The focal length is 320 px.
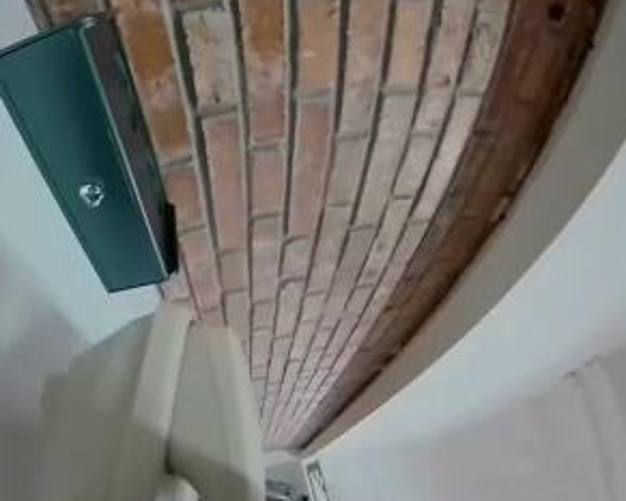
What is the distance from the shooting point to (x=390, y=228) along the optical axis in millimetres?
664

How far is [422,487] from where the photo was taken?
2.439m

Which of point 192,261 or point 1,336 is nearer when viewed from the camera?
point 1,336

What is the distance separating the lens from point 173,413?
0.248 feet

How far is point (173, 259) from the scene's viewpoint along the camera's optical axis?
33.1cm

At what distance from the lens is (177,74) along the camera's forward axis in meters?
0.342

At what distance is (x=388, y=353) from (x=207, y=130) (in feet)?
3.295

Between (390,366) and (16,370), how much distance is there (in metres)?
1.198

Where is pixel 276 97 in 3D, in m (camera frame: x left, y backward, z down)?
(0.034, -0.410, -0.185)

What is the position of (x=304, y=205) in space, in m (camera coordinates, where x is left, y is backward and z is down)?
(0.012, -0.553, -0.071)

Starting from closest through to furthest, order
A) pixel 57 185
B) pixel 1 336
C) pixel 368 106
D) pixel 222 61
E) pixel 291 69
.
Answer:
pixel 1 336 → pixel 57 185 → pixel 222 61 → pixel 291 69 → pixel 368 106

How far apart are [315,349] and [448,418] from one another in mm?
1423

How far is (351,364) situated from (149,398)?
1168mm

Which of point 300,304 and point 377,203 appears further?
point 300,304

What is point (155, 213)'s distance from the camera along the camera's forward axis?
0.310m

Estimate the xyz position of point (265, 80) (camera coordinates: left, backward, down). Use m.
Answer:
(0.042, -0.389, -0.199)

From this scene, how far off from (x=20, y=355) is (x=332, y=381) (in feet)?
4.193

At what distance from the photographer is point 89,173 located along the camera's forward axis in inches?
8.57

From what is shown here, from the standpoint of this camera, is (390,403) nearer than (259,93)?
No

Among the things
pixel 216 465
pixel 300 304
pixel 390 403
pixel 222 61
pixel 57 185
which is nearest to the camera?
pixel 216 465

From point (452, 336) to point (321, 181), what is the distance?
55.6 cm

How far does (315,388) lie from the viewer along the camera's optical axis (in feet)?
4.244

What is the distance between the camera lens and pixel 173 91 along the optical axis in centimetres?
35.2
